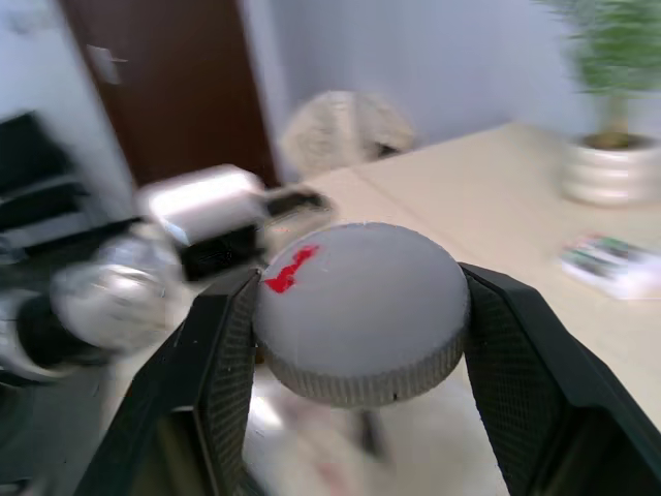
Operator: camera to the point at (134, 252) distance pls
A: 16 inches
B: 26 inches
C: 10 inches
D: 41 inches
Robot: C
Operator: camera to the point at (362, 334) distance pls
A: 2 inches
B: 3 inches
Robot: B
Operator: camera to the point at (485, 362) distance pls
A: 6 inches
B: 3 inches
C: 13 inches
Robot: B
Operator: camera to the point at (20, 313) distance pls
A: 10 inches
B: 18 inches
Robot: A
